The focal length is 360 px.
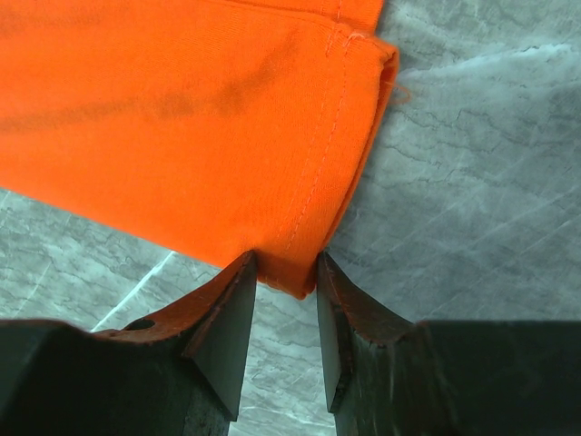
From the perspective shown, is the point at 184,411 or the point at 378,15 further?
the point at 378,15

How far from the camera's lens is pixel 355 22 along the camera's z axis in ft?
0.358

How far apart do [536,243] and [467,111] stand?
2.15 inches

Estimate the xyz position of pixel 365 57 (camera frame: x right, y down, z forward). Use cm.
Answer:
(2.1, -5.0, 11.1)

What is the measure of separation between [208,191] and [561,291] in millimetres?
141

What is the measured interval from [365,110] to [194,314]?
0.082 m

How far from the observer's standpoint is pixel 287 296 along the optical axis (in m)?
0.163

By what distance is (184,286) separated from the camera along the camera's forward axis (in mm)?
176

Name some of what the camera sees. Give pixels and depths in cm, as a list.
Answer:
- shirt (164, 136): 14.2 cm

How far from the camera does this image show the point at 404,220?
0.442ft

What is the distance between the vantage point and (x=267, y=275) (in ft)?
0.496

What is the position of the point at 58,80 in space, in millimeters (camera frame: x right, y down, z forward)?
(-96, -55, 142)

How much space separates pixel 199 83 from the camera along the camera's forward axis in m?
0.128

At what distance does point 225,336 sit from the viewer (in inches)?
3.67

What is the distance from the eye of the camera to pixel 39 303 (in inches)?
8.31

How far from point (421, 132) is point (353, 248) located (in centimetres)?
5.2

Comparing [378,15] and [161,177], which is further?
[161,177]

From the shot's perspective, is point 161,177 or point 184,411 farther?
point 161,177
